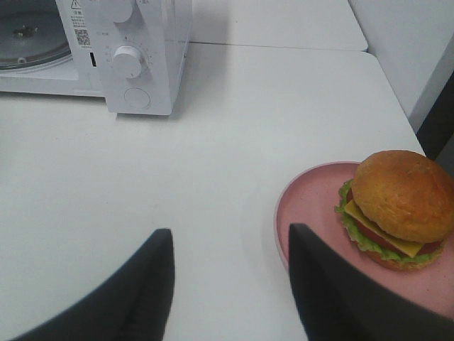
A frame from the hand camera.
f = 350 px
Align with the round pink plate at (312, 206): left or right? Right.
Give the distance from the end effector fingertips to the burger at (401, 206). 27.3 centimetres.
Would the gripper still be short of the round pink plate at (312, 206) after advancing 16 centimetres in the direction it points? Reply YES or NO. YES.
